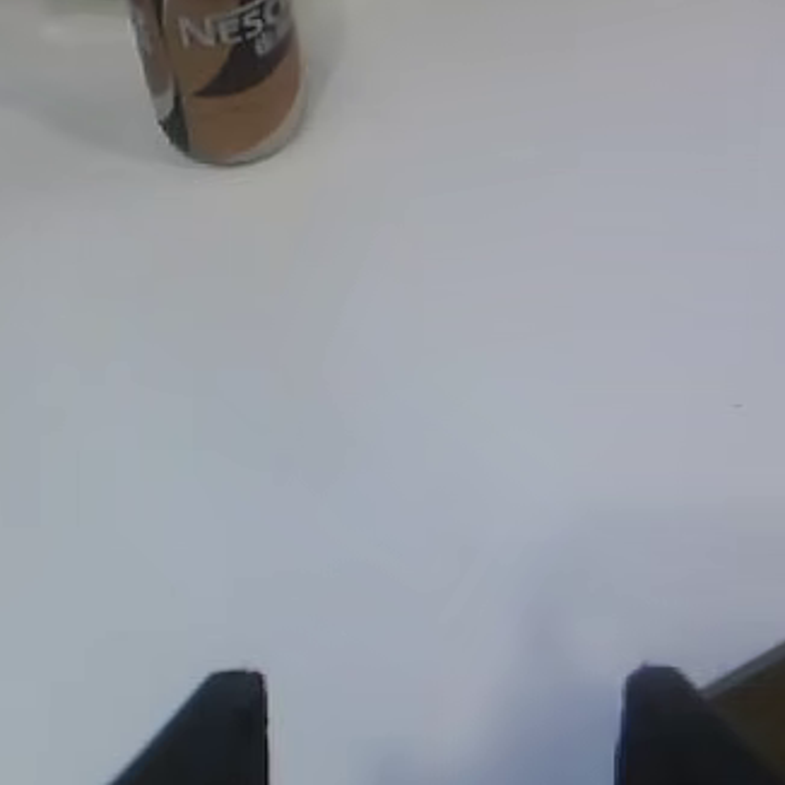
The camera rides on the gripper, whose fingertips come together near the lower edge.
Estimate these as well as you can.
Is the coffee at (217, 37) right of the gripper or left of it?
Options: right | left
left
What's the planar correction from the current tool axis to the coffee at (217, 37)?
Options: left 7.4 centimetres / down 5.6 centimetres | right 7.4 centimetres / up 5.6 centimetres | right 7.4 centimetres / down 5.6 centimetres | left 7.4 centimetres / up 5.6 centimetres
left 7.4 centimetres / up 5.6 centimetres
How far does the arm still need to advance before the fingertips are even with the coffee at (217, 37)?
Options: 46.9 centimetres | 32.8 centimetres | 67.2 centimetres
32.8 centimetres
